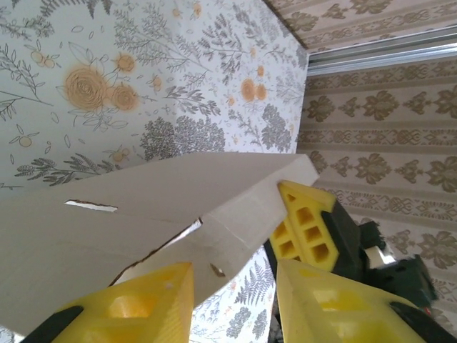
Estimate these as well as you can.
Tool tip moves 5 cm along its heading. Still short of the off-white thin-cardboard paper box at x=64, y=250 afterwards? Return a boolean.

False

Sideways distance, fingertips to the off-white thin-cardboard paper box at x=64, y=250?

7.6 cm left.

